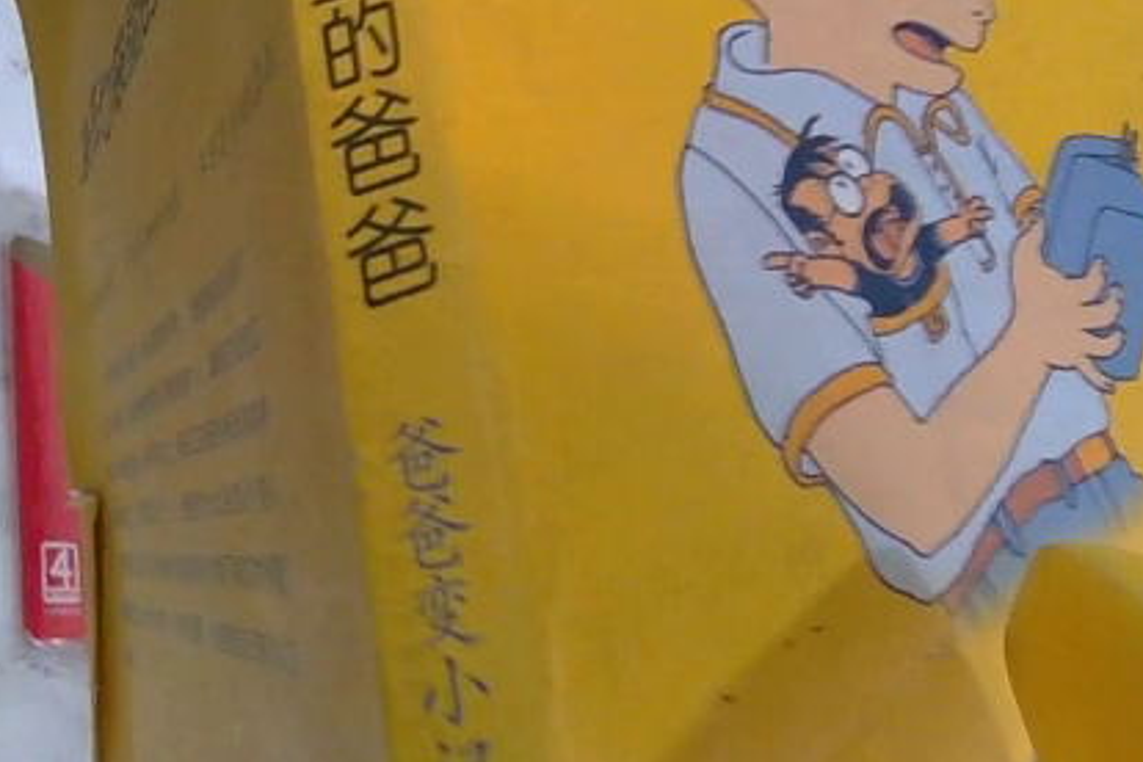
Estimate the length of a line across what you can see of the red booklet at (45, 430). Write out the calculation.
Real size ≈ 16.2 cm
Edge pixels: (37, 240), (55, 640)
Size in pixels = √((55 − 37)² + (640 − 240)²) = 400 px
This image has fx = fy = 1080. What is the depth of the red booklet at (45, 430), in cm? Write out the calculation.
Depth = focal length × real size ÷ size in pixels = 1080 × 16.2 ÷ 400 = 43.7 cm
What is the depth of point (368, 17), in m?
0.082
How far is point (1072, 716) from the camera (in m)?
0.086
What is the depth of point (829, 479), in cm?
9.5
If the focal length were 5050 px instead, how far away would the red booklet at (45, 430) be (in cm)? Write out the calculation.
Depth = focal length × real size ÷ size in pixels = 5050 × 16.2 ÷ 400 = 204.5 cm
